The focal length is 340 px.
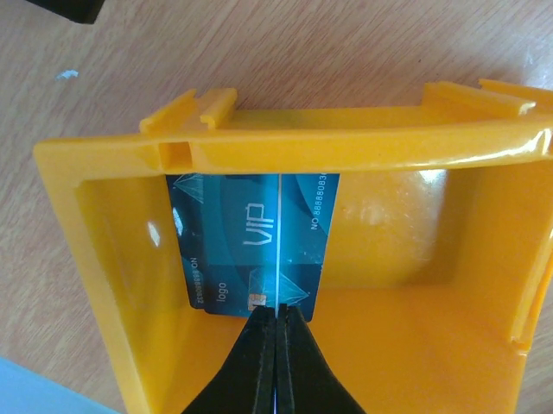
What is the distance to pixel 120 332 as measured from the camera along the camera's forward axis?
106mm

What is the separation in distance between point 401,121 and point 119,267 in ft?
0.376

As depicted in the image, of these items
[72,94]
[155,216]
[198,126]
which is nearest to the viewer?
[198,126]

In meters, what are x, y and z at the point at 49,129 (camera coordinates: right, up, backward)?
(-0.104, 0.035, -0.156)

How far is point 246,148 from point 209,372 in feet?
0.347

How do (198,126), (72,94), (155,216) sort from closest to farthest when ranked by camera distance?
(198,126)
(155,216)
(72,94)

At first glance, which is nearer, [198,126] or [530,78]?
[198,126]

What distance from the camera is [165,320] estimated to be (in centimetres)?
13.7

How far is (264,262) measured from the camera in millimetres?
150

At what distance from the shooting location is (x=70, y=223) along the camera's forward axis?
8.9cm

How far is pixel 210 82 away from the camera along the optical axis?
14.5cm

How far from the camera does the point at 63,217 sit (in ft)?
0.290

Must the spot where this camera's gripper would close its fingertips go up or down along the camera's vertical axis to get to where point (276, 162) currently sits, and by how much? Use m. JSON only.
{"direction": "up", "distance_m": 0.044}

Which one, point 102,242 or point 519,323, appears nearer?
point 102,242

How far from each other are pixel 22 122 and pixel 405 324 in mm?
203

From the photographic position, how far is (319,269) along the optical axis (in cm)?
15.2

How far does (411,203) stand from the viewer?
0.167 metres

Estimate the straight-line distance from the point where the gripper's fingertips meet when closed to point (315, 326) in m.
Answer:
0.072

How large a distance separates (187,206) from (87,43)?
79 mm

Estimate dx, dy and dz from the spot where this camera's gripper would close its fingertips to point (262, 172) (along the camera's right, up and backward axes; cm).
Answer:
(-0.3, 4.1, 1.4)

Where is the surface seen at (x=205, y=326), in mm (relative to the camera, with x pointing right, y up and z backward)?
(-33, -58, -161)

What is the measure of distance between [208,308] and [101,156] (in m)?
0.104

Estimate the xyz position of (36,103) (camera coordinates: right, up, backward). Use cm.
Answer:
(-10.6, 4.6, -15.0)

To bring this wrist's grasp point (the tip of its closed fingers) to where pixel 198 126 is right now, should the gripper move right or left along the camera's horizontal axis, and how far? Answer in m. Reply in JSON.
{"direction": "left", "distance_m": 0.020}

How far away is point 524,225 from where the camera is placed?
13.1 centimetres

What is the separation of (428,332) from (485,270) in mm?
39
